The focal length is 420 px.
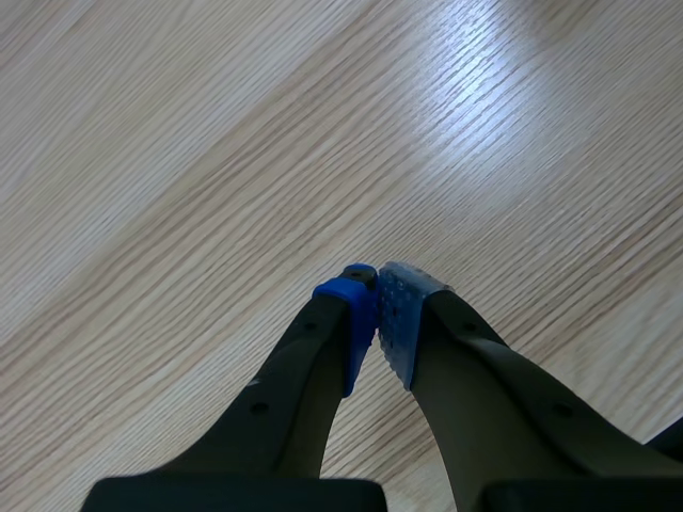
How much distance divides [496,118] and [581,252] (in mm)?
61

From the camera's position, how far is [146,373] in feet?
0.631

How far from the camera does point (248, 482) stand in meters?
0.043

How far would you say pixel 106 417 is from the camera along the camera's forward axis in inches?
7.66

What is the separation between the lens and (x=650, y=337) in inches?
5.44

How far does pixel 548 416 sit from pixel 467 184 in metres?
0.118

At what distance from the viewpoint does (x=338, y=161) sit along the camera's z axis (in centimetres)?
18.2

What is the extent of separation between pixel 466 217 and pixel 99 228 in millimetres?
183

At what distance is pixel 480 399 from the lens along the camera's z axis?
0.245 feet

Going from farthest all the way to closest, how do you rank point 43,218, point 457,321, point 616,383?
point 43,218
point 616,383
point 457,321

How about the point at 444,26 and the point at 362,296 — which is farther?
the point at 444,26

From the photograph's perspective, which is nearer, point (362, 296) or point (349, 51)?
point (362, 296)

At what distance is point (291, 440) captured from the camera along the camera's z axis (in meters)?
0.060

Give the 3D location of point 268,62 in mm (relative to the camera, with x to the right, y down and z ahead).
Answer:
(-37, -99, 203)

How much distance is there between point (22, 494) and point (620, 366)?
0.267 m

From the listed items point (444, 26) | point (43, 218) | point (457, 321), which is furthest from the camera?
point (43, 218)

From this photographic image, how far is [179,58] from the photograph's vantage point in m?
0.221

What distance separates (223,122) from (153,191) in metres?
0.050

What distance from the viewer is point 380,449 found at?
0.516 feet

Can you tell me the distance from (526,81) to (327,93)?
84 mm

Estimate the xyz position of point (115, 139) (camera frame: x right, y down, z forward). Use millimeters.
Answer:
(-123, -68, 224)

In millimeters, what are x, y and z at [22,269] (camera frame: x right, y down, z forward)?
(-176, 2, 228)
